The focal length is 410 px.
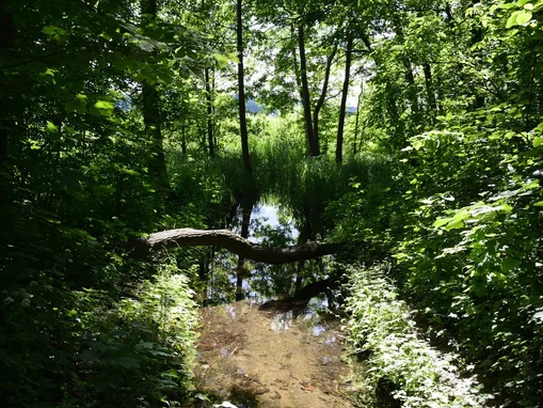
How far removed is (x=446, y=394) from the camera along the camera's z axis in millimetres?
3108

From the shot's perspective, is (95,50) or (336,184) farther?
(336,184)

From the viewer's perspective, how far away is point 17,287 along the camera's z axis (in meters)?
2.30

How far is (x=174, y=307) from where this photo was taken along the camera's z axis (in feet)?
14.3

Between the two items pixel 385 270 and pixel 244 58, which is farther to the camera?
pixel 244 58

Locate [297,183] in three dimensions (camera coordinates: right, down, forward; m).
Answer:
(0.79, -0.64, 12.81)

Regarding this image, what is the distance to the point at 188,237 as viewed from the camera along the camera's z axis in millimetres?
6327

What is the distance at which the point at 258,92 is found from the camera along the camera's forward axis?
61.1 ft

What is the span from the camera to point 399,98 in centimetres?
836

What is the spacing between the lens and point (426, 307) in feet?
14.4

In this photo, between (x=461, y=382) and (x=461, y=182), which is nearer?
(x=461, y=382)

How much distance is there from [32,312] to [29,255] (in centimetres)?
41

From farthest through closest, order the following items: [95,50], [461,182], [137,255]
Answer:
[137,255] > [461,182] > [95,50]

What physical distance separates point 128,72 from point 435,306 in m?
3.65

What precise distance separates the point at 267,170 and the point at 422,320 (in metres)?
9.73

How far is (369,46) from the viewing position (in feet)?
37.7

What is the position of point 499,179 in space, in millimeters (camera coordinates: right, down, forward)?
(1968, -207, 3620)

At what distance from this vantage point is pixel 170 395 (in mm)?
3457

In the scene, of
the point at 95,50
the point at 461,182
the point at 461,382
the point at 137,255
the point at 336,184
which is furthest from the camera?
the point at 336,184

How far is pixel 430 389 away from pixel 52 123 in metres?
3.73

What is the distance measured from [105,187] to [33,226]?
19.9 inches

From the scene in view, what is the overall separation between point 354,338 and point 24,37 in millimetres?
4312

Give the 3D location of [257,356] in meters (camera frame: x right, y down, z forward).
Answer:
(-0.16, 1.75, 4.74)
